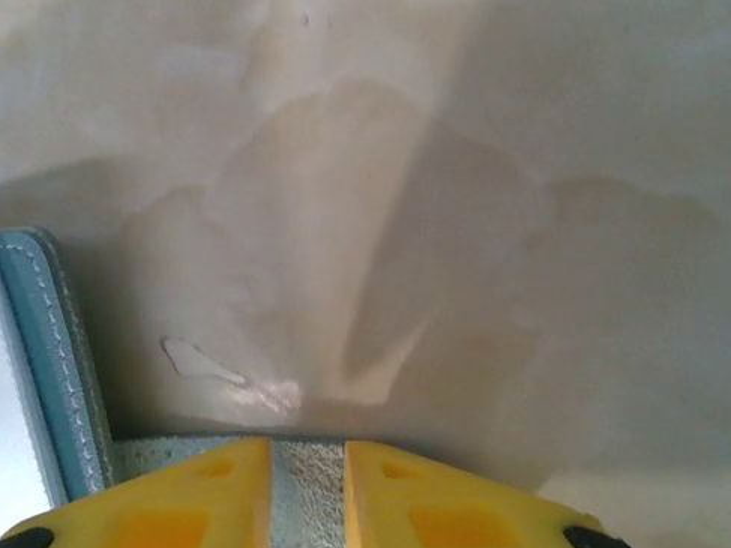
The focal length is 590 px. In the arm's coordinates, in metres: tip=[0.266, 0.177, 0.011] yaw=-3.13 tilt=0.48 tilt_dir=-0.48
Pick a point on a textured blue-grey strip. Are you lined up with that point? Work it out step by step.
Textured blue-grey strip: pixel (311, 470)
Spot straight below the gripper: (324, 456)
Gap right in the image: about -0.002 m
Gap up in the image: about -0.003 m
Image right, in the arm's axes = (cos(yaw), sin(yaw)) = (cos(-3.13), sin(-3.13)) = (-1.000, -0.012)
Image up, in the arm's axes = (-sin(yaw), cos(yaw)) = (0.012, -1.000)
Move = gap right * image right + gap up * image up = -0.002 * (-1.000, -0.012) + (-0.003) * (0.012, -1.000) = (0.002, 0.003) m
Goal = tip + move = (0.266, 0.177) + (0.002, 0.003) = (0.268, 0.180) m
Distance to move = sqrt(0.002^2 + 0.003^2) = 0.004 m
Lined up (within 0.02 m)? 0.004 < 0.02, so yes
